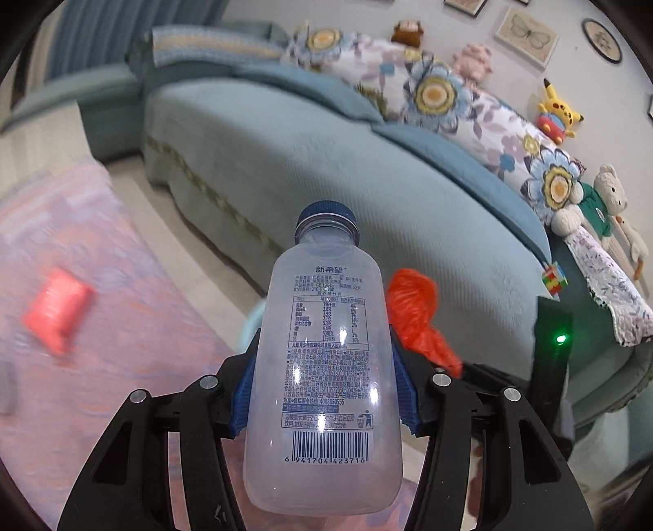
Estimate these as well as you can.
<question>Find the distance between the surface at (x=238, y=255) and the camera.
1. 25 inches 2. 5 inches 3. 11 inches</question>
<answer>1</answer>
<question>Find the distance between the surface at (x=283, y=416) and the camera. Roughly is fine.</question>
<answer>3 inches</answer>
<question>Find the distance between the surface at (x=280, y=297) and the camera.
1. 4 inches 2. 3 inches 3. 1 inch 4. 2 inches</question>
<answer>1</answer>
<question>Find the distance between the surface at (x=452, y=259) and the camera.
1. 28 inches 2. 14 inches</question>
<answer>2</answer>
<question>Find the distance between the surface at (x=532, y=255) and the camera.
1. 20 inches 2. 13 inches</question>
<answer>1</answer>
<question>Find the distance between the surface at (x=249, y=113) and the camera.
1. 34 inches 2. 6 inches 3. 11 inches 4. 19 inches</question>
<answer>4</answer>
